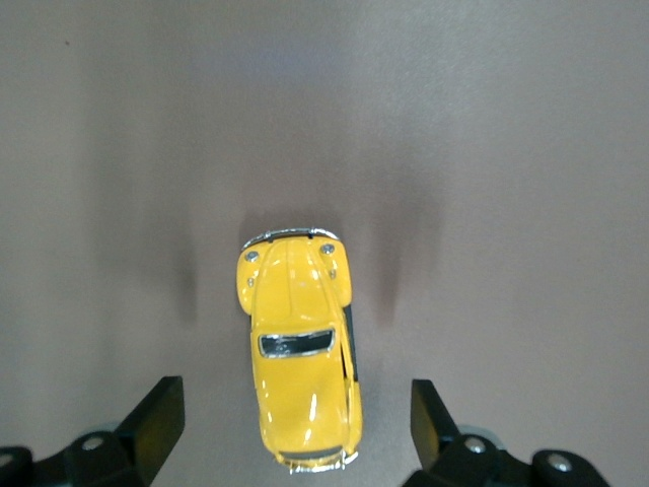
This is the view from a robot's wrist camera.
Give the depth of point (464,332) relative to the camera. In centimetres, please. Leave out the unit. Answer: 18.4
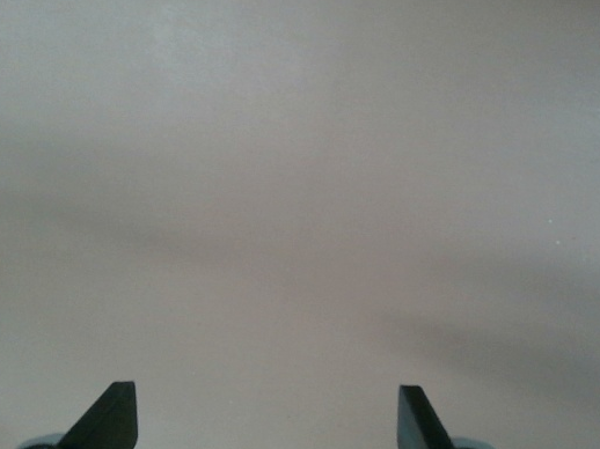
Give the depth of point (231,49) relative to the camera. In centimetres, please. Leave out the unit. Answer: 47.0
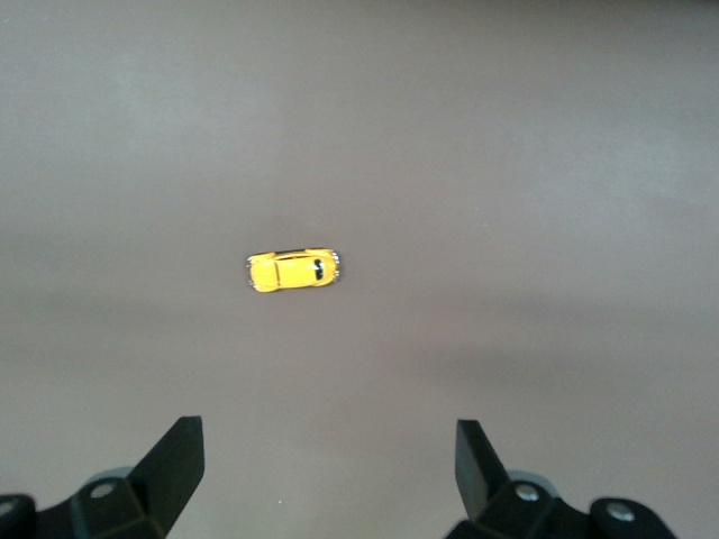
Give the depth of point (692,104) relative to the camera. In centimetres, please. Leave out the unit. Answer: 51.6
